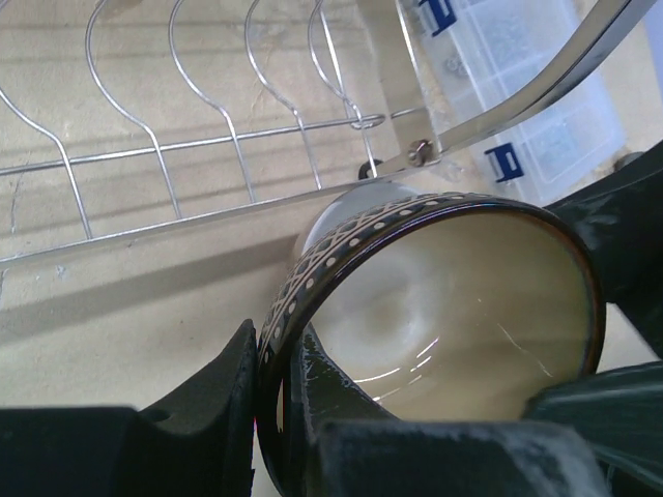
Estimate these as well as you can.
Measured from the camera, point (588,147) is 372 mm away.
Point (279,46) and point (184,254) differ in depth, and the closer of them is point (184,254).
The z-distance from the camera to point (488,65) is 326 mm.
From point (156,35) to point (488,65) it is 226 mm.
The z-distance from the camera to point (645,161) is 193 mm.
